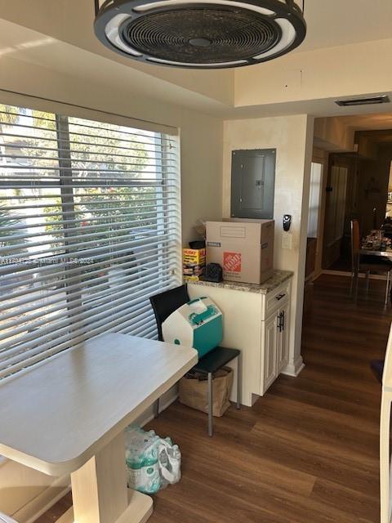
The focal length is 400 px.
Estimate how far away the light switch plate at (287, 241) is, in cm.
326.0
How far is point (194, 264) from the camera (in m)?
2.986
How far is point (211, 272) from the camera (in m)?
2.918
